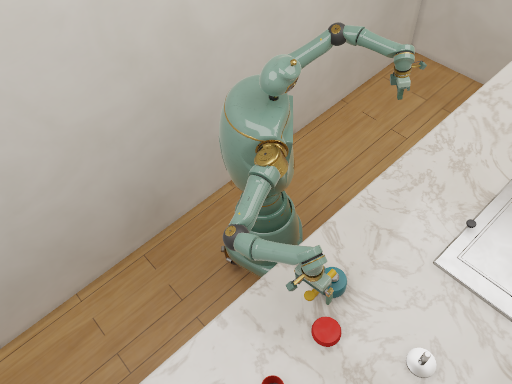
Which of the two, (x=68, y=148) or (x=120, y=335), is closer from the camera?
(x=68, y=148)

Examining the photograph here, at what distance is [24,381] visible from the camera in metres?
2.338

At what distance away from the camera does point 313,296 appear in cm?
138.7

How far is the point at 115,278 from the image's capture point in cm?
267.2

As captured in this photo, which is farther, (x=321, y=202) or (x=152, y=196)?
(x=321, y=202)

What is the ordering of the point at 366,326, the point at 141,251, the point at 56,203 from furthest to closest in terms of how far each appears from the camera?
the point at 141,251 > the point at 56,203 > the point at 366,326

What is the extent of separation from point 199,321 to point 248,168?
1172 mm

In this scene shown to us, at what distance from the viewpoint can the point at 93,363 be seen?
236.8cm

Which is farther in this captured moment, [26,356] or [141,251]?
[141,251]

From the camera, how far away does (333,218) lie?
1.715m

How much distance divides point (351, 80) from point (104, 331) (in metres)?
2.520

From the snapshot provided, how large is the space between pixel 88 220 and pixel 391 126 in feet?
7.334

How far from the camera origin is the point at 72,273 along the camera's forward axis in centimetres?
250.6

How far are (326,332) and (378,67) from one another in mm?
2769

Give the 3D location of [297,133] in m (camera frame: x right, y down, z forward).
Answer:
(0.316, -0.446, 3.302)

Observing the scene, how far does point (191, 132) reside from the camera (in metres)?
2.508

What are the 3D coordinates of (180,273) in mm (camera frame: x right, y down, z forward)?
(-463, 500, 2659)

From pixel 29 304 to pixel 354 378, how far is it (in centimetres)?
189.2

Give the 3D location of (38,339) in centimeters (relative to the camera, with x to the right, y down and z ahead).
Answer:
(-124.1, 84.1, 247.4)

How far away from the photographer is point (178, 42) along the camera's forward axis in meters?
2.081

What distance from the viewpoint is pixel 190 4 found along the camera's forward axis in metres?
2.004

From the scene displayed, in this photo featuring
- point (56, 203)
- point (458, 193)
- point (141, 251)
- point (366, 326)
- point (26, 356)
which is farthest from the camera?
point (141, 251)

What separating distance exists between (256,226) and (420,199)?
789 mm
